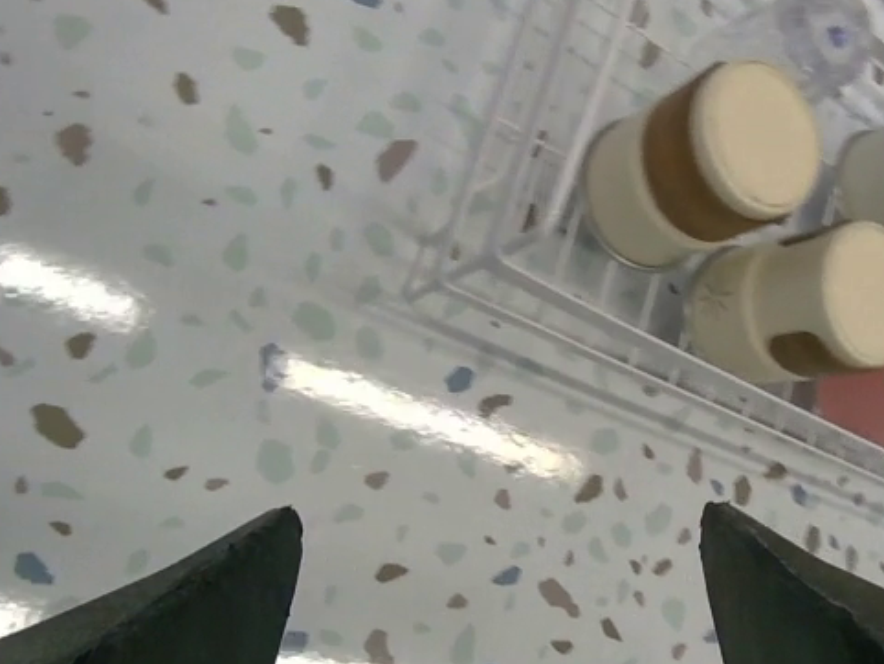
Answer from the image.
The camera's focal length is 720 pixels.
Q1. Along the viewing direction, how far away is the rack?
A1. about 23.5 cm

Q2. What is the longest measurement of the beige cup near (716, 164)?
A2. about 10.6 cm

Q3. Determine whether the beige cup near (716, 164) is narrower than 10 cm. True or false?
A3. true

